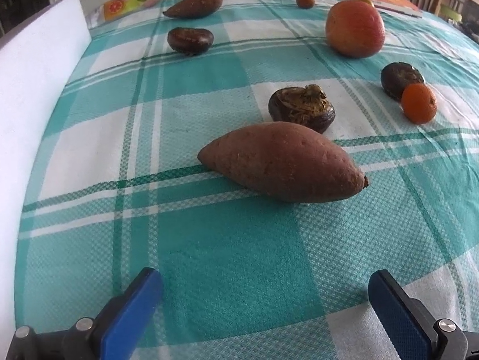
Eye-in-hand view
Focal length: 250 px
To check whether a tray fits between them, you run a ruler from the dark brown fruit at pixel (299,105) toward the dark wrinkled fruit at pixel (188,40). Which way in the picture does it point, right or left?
left

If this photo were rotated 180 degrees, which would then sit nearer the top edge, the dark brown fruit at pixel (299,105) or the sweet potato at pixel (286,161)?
the sweet potato

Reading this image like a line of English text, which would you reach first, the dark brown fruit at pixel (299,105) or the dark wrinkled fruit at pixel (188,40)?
the dark wrinkled fruit

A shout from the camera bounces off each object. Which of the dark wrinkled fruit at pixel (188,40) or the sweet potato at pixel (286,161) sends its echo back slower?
the dark wrinkled fruit

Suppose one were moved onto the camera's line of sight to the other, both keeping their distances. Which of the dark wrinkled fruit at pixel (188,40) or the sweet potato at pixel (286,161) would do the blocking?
the sweet potato

